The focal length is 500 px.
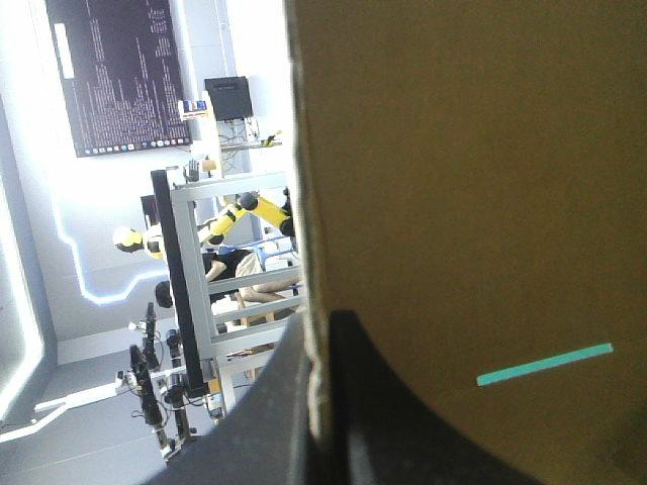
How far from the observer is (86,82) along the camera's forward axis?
14.235 feet

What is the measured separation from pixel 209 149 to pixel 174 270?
2.641m

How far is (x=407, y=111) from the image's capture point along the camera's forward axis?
17.0 centimetres

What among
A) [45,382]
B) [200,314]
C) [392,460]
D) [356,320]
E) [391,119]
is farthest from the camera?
[45,382]

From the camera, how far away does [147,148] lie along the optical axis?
4.531 m

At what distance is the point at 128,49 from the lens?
4395 millimetres

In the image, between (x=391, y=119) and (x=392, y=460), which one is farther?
(x=391, y=119)

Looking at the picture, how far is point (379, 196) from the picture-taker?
171mm

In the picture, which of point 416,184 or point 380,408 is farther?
point 416,184

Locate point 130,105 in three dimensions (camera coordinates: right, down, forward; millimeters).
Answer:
(-1667, -994, 4452)

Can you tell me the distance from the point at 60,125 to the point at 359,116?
187.91 inches

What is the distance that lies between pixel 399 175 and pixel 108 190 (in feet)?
15.476

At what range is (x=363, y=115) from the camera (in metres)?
0.167

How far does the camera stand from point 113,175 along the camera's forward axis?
4.478m

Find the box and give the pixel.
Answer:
[465,182]

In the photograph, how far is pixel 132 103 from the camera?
4455 millimetres

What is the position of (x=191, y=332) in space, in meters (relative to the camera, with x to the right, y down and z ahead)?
(-0.392, 0.355, 1.540)

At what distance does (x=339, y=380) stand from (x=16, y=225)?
186.77 inches
